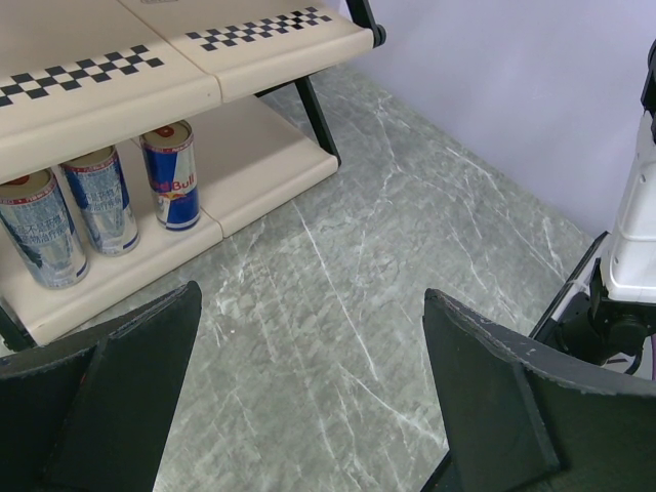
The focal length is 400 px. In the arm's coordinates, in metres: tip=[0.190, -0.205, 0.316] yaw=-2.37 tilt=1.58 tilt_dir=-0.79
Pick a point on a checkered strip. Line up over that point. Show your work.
Checkered strip: at (231, 36)
Where the gripper would land: (250, 469)
Gap right in the picture: about -0.085 m
Gap up in the picture: about 0.348 m
Picture right, in the arm's axes = (cos(yaw), sin(yaw)) = (cos(-2.37), sin(-2.37)) = (-0.717, -0.697)
Picture up, in the arm's axes = (-sin(yaw), cos(yaw)) = (0.697, -0.717)
Move = gap right * picture right + gap up * picture up = -0.085 * (-0.717, -0.697) + 0.348 * (0.697, -0.717) = (0.304, -0.190) m
Goal = tip + move = (0.190, -0.205) + (0.304, -0.190) = (0.494, -0.395) m
Length of the move = sqrt(0.304^2 + (-0.190)^2) = 0.358 m
Lined up to begin with (within 0.02 m)? 0.358 >= 0.02, so no
